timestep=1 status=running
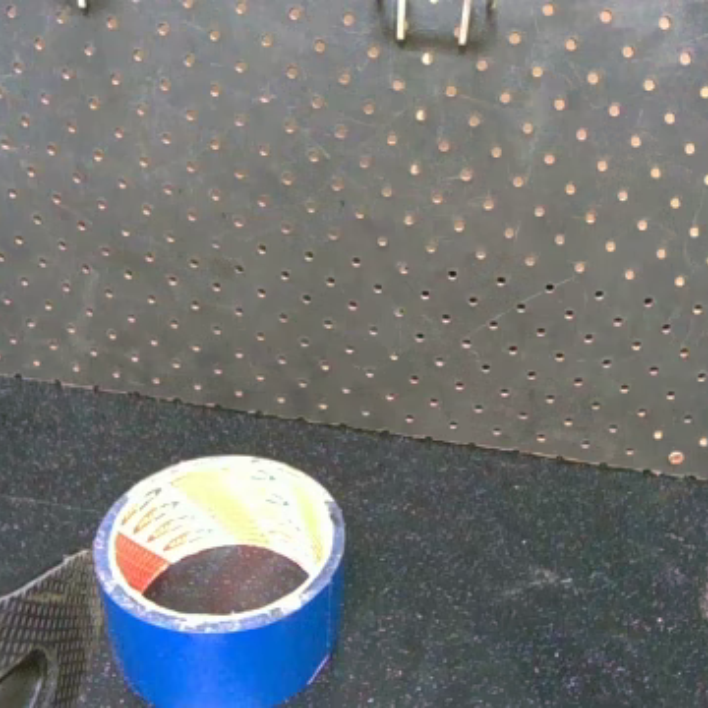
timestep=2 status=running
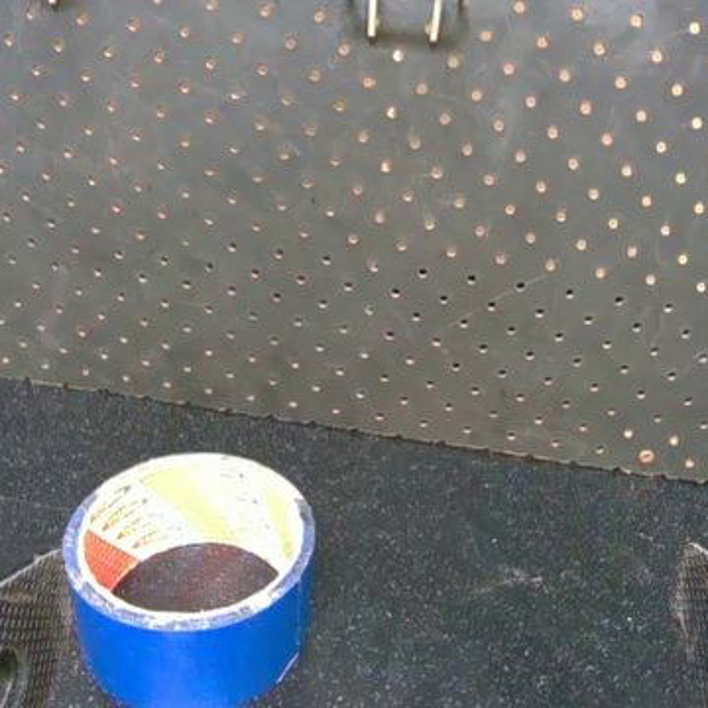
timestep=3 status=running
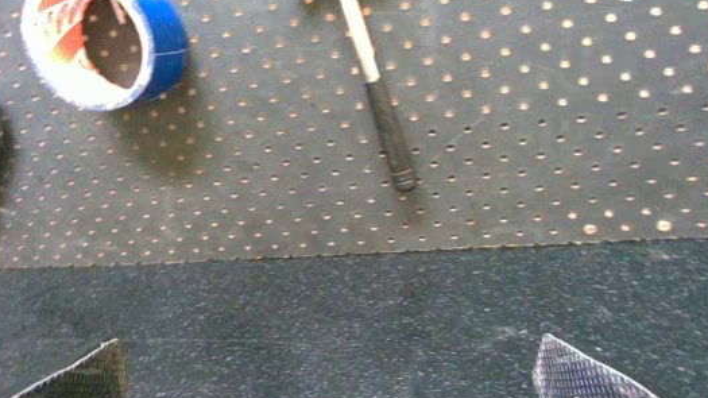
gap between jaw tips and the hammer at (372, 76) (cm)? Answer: 24.8
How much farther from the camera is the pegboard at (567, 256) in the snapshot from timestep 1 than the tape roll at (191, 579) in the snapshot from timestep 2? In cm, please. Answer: 4.5
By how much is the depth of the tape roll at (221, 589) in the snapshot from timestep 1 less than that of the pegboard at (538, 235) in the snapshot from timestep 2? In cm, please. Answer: 4.3
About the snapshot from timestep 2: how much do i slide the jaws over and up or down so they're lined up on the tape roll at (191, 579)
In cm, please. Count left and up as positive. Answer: (8.3, -14.5)
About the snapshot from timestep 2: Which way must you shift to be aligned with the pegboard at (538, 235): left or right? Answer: right
